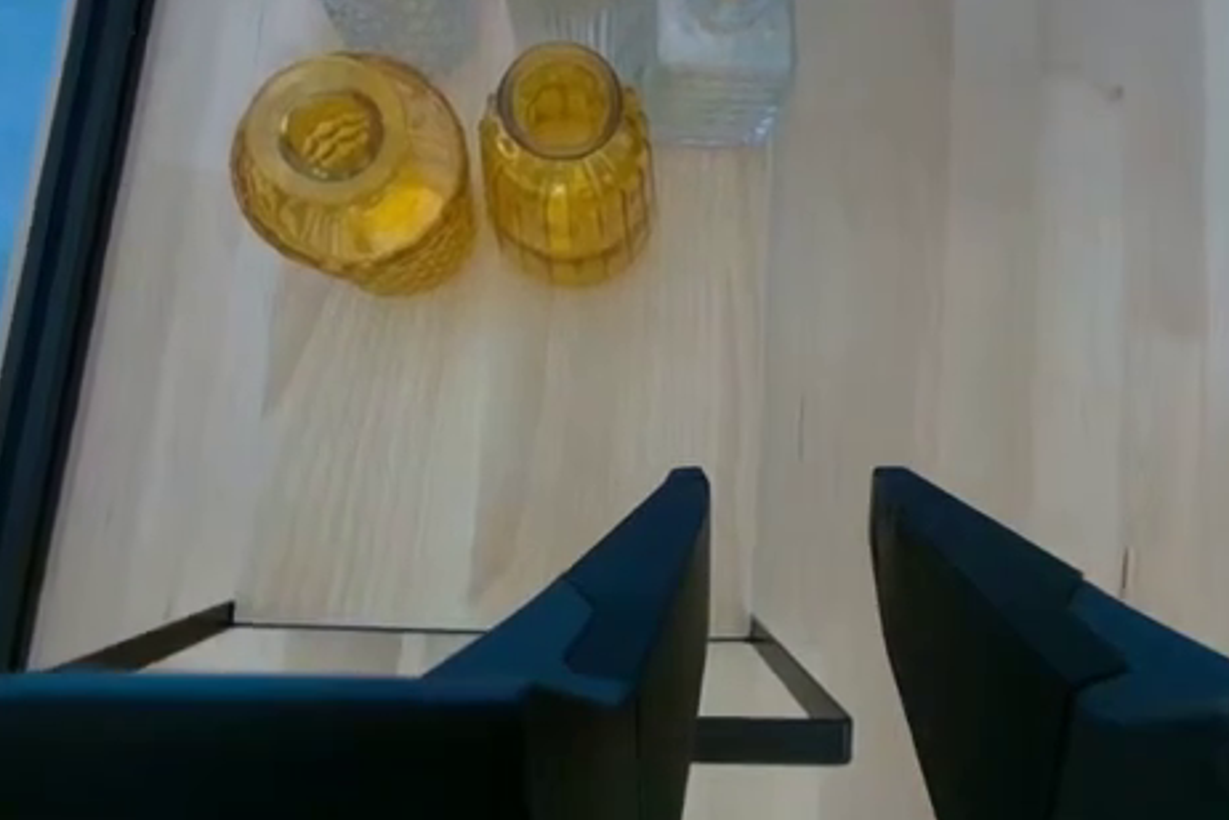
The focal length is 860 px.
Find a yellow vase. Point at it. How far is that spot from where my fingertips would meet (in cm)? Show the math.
Where the fingertips would meet: at (786, 503), depth: about 11.0 cm
Yellow vase: at (347, 142), depth: about 25.0 cm
Ahead = object depth - fingertip depth = 25.0 - 11.0 = 14.0 cm
Right of the fingertips: about -11.5 cm
Down from the fingertips: about -8.0 cm
Total distance = sqrt(ahead^2 + right^2 + down^2) = sqrt(14.0^2 + (-11.5)^2 + (-8.0)^2) = 19.8 cm
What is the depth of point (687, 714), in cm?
8.2
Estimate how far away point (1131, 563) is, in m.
0.417
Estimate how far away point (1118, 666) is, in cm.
6.0
